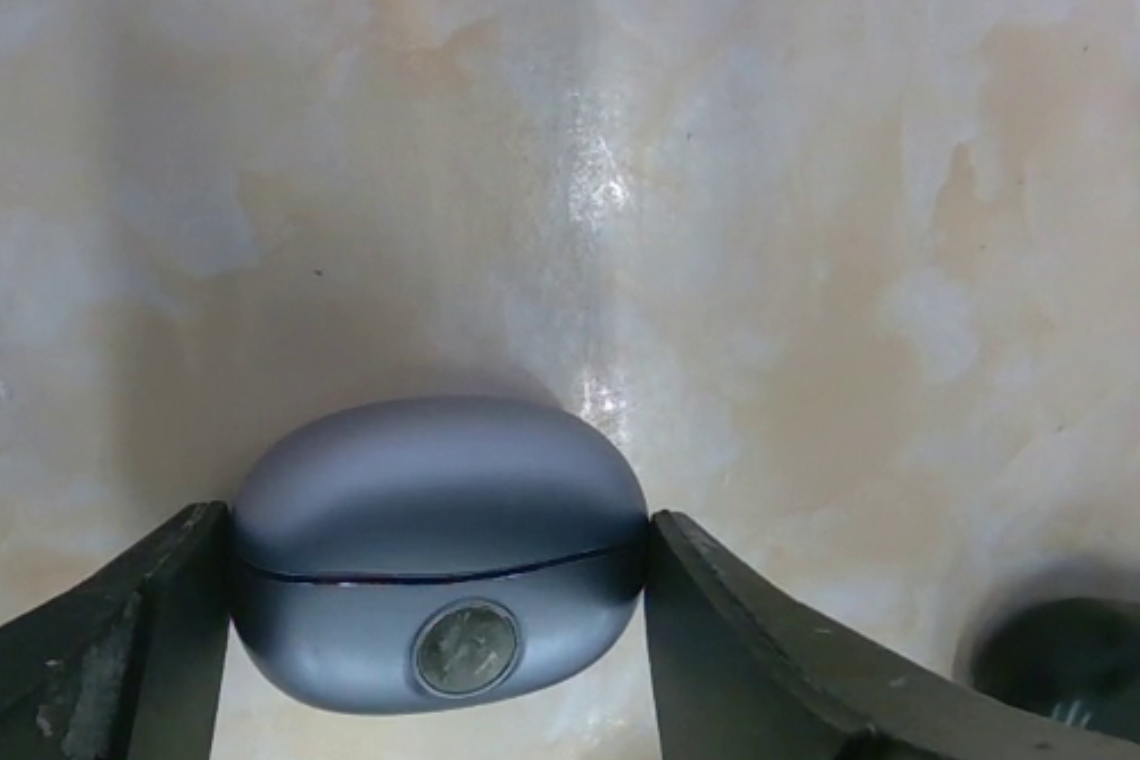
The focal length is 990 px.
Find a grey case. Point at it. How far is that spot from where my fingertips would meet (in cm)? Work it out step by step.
Where the fingertips would meet: at (432, 537), depth ≈ 14.9 cm
Grey case: at (438, 535), depth ≈ 13.1 cm
Forward = object depth - fingertip depth = 13.1 - 14.9 = -1.8 cm
Right of the fingertips ≈ 0.1 cm
Down from the fingertips ≈ -0.3 cm
Total distance = √(forward² + right² + down²) = √((-1.8)² + 0.1² + (-0.3)²) = 1.8 cm
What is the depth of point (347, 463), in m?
0.13
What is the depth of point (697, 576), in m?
0.12
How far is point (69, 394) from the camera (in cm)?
14.2
